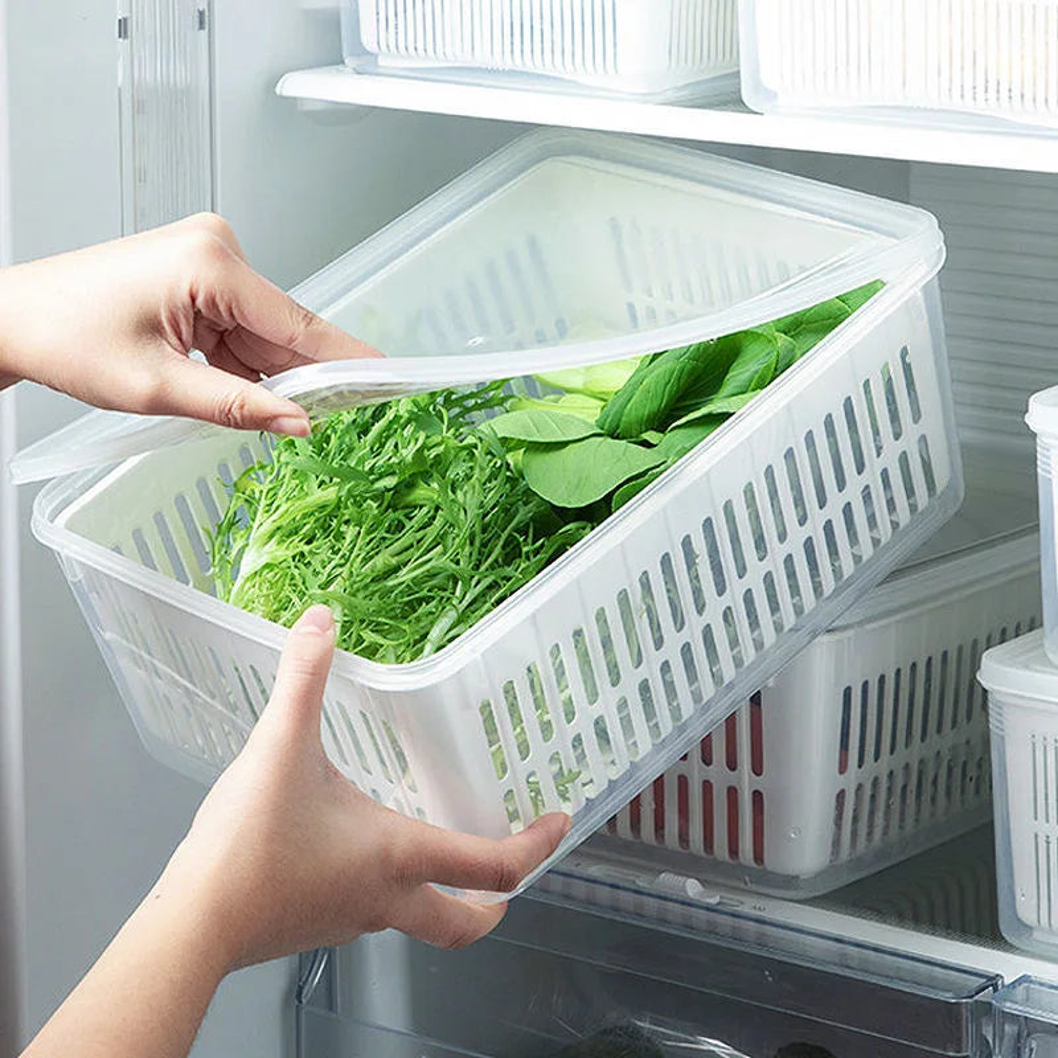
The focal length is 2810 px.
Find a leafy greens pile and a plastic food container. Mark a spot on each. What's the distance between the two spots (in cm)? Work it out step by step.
Leafy greens pile: pixel (476, 484), depth ≈ 88.0 cm
Plastic food container: pixel (631, 575), depth ≈ 85.2 cm
Difference across the image ≈ 5.5 cm
Depth difference = 88.0 - 85.2 = 2.8 cm
Distance = √(difference across the image² + depth difference²) = √(5.5² + 2.8²) = 6.2 cm
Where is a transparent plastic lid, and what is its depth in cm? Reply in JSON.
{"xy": [568, 275], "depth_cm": 98.3}
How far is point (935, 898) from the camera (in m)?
1.01
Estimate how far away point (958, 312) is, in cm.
117.5
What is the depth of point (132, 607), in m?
0.89
